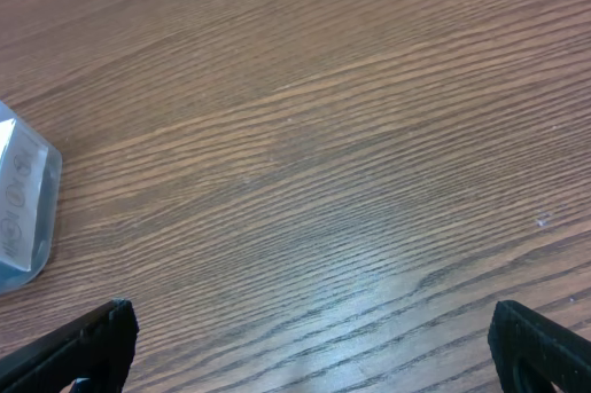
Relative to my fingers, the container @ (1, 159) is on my left.
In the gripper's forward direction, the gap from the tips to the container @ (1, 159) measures 14.3 centimetres.
